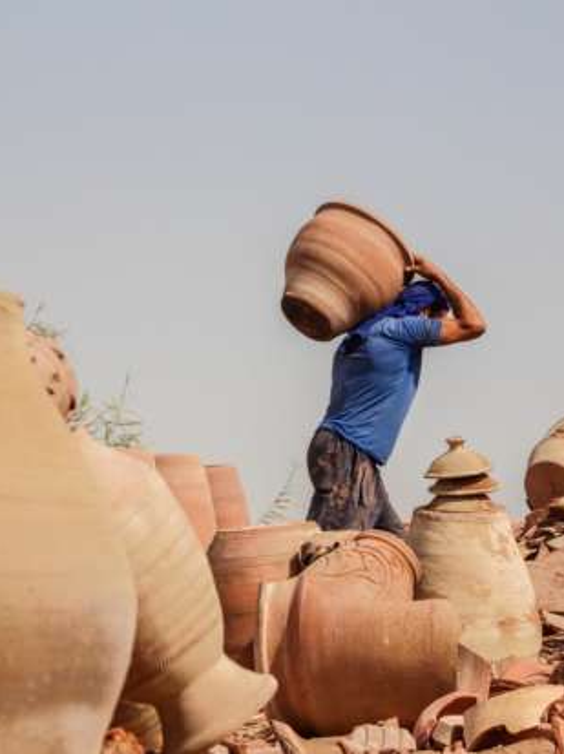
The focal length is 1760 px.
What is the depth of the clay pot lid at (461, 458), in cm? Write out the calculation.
Opposite edges: (424, 472), (491, 469)
True span ≈ 25.6 cm
Span in the image = sqrt((491 - 424)^2 + (472 - 469)^2) = 67 px
Distance = focal length * true span / span in the image = 1760 * 25.6 / 67 = 672.5 cm
